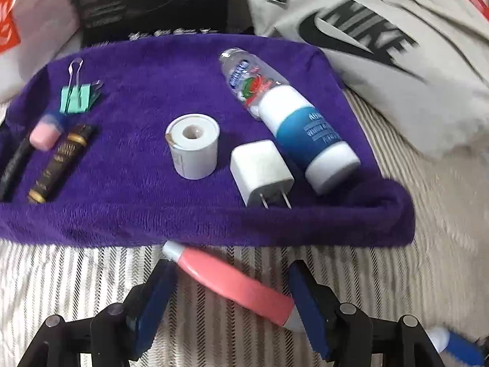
If a horizontal line swept down the image from its top edge, which would it touch first, the pink eraser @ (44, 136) or the pink tube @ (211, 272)?
the pink eraser

A cursor meant for the pink tube was placed on the pink eraser by mistake. Which direction, as seen in this photo, corrects it: left or right?
right

With pixel x growing to the right, is the x of the pink eraser minus the x of the pink tube positive or negative?
negative

In a top-to-bottom list of what's in the photo, would the pink eraser be placed ahead of the pink tube?
yes

